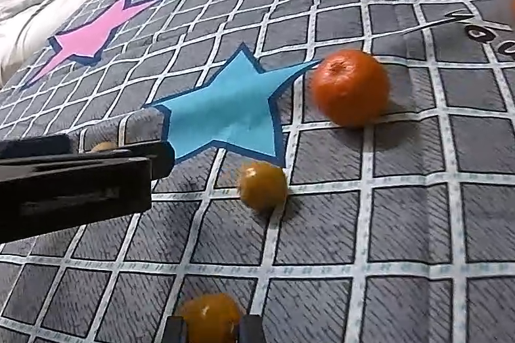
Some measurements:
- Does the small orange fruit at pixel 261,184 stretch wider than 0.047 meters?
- nope
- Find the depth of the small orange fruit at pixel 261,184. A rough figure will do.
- 0.17 meters
